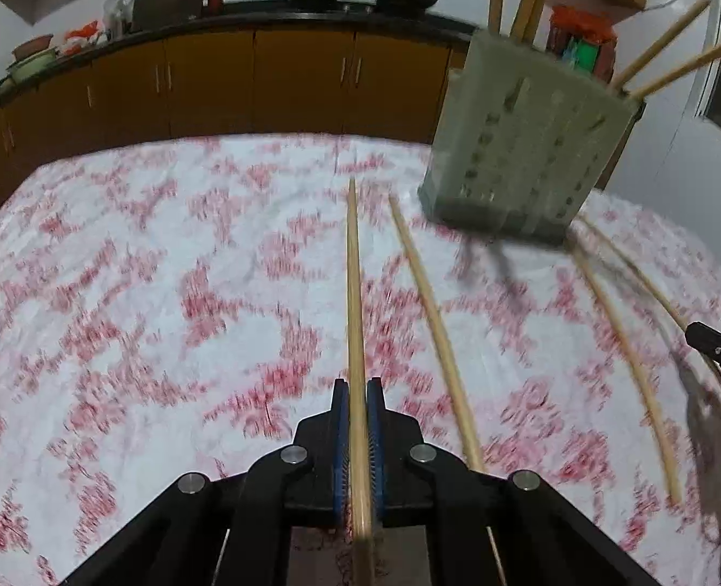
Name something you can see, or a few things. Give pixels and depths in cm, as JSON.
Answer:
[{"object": "long bamboo chopstick", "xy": [354, 301], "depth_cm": 16.7}, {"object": "grey perforated holder", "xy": [526, 155], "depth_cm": 19.2}, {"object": "floral tablecloth", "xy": [144, 279], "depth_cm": 16.7}]

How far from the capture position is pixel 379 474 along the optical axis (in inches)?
2.81

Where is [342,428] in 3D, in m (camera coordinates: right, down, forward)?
(-0.005, 0.038, 0.089)

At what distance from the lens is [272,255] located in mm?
194

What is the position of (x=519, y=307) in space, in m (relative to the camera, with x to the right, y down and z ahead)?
(0.100, 0.009, 0.193)

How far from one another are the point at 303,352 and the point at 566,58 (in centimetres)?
205.7

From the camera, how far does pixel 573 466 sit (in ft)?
0.407

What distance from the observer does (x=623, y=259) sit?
269 millimetres

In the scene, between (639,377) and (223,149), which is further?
(223,149)

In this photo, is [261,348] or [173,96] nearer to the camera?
[261,348]

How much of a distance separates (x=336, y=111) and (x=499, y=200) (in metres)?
1.221

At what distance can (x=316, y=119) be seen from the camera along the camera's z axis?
1.238 meters

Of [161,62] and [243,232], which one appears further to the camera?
[161,62]

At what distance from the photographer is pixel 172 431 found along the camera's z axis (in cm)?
11.5

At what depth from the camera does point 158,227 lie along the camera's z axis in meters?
0.199

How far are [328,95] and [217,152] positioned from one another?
1.100 m

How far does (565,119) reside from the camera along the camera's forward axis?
0.548 feet

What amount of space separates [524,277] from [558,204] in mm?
72
